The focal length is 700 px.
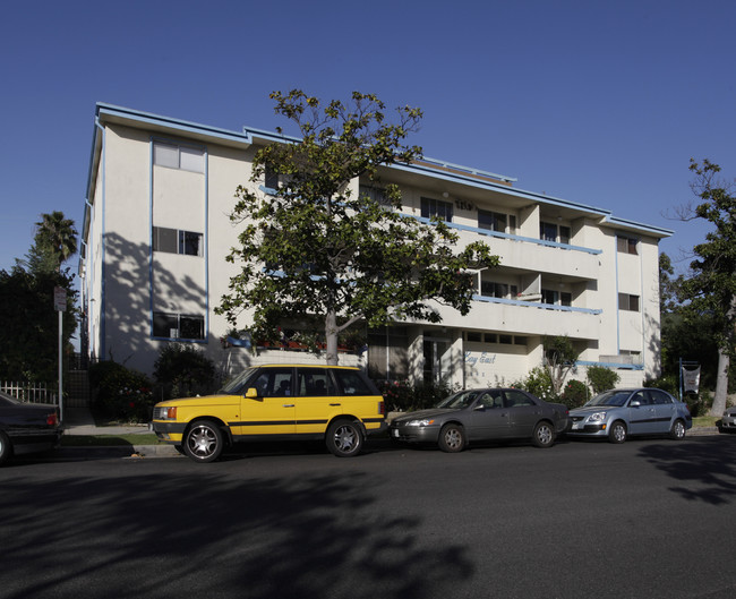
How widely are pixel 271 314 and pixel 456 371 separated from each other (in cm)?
1276

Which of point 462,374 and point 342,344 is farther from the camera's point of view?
point 462,374

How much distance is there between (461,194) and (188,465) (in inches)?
826

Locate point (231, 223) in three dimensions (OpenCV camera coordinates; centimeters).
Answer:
(-458, -255, 2341)

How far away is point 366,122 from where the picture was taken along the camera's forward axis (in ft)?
57.9

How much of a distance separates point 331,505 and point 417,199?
858 inches

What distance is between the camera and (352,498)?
28.6ft

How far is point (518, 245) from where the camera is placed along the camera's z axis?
2997cm

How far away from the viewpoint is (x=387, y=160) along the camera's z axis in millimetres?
17766

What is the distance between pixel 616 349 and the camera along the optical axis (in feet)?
111

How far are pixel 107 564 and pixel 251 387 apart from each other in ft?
22.6

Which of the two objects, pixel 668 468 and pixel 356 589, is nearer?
pixel 356 589

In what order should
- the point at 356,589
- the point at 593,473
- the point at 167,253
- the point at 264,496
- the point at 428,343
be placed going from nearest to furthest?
the point at 356,589, the point at 264,496, the point at 593,473, the point at 167,253, the point at 428,343

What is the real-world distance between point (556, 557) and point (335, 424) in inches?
290

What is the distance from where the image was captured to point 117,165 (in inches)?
870

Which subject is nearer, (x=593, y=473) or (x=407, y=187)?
(x=593, y=473)

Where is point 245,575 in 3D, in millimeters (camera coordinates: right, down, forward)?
(-972, 2185, 5512)

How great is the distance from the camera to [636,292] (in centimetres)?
3522

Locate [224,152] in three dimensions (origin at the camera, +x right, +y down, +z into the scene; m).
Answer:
(-4.92, -5.05, 23.92)

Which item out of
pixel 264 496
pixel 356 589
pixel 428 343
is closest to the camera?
pixel 356 589

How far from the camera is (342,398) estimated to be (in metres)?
13.4

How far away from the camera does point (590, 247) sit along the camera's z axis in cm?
3381

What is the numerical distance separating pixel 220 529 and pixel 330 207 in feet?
38.7
